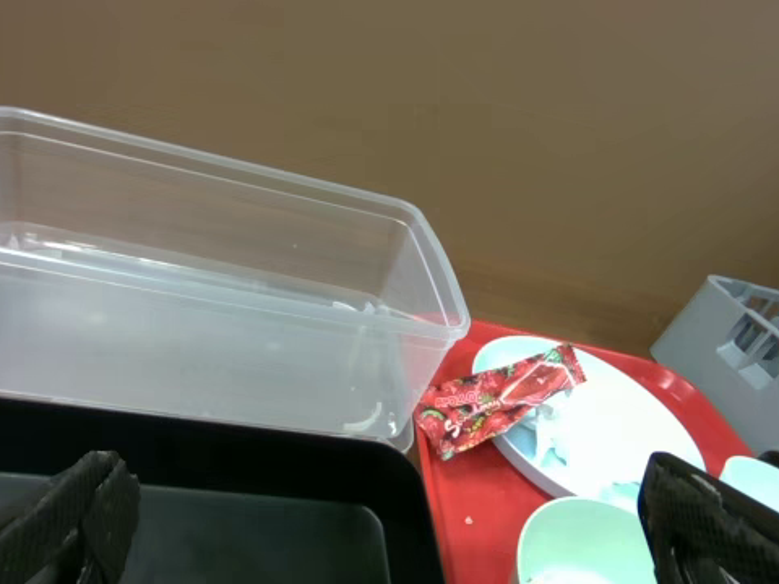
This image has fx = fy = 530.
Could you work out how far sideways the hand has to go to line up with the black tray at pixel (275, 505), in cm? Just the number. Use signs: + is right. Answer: -5.9
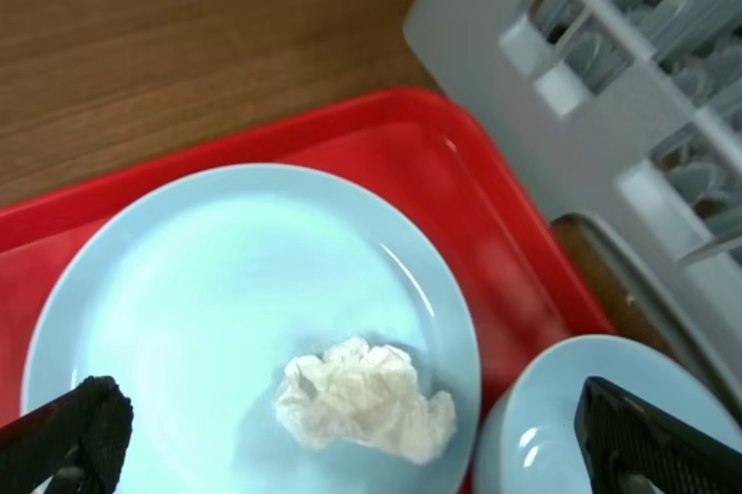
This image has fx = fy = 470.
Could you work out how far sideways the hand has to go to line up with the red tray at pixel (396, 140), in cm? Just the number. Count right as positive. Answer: 2.5
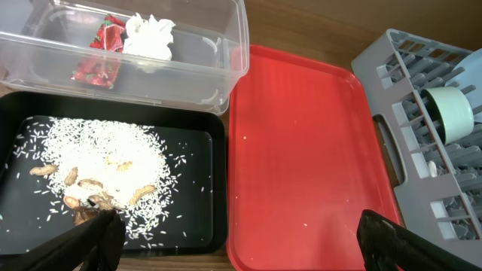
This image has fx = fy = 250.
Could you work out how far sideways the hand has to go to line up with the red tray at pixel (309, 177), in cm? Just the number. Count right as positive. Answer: 11.1
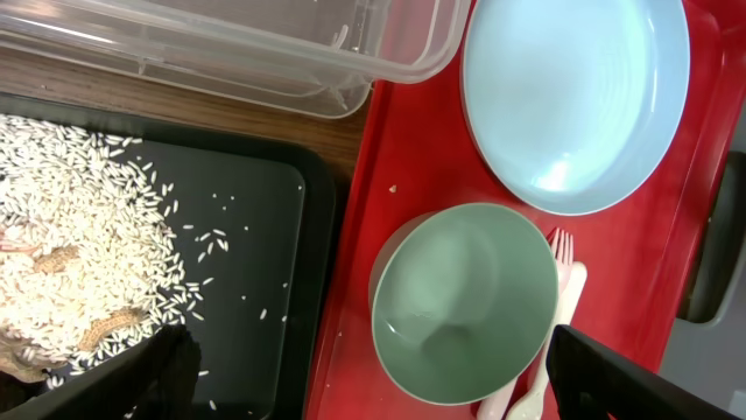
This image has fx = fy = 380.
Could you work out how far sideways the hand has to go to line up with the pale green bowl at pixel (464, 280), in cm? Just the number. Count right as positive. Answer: 6.3
